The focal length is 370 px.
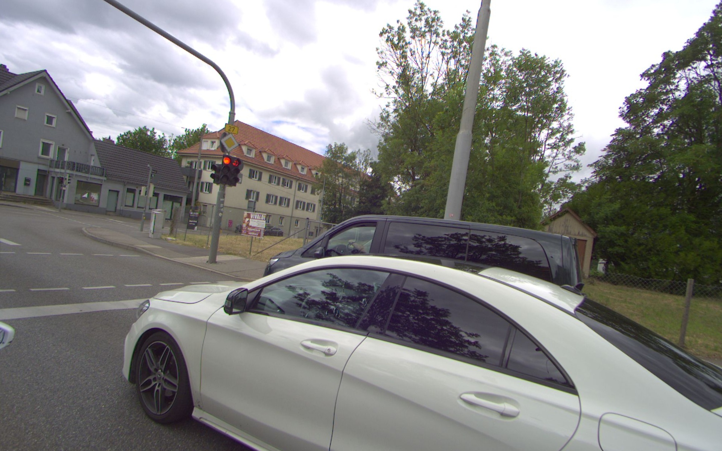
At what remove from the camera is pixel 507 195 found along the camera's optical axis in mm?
12202

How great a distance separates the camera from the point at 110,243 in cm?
1325

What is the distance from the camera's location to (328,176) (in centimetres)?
4291

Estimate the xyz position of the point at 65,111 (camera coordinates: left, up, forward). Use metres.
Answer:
(29.23, 11.78, 36.46)

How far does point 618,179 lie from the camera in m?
22.4

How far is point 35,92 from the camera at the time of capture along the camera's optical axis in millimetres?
34352

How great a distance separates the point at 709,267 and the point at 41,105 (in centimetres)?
5208

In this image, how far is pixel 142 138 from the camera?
1923 inches

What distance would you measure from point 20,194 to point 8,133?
528 centimetres

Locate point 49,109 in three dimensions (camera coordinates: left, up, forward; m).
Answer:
(29.87, 11.63, 35.43)

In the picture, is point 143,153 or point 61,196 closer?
point 61,196

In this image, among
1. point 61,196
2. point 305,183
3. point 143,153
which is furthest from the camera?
point 305,183

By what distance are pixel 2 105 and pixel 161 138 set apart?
58.5 feet

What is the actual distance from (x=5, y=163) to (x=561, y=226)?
45541mm

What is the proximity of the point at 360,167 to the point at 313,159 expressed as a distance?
2292 centimetres

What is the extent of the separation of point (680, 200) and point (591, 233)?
175 inches

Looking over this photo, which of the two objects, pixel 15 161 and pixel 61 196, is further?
pixel 15 161

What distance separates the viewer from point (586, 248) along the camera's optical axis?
21.2 m

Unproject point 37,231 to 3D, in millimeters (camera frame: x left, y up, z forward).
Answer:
(12633, 154, 14417)

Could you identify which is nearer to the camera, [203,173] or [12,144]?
[12,144]

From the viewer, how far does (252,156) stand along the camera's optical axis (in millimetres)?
52437

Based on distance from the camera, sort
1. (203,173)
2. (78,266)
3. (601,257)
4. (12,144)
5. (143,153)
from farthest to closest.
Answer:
1. (203,173)
2. (143,153)
3. (12,144)
4. (601,257)
5. (78,266)

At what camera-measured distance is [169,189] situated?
138ft
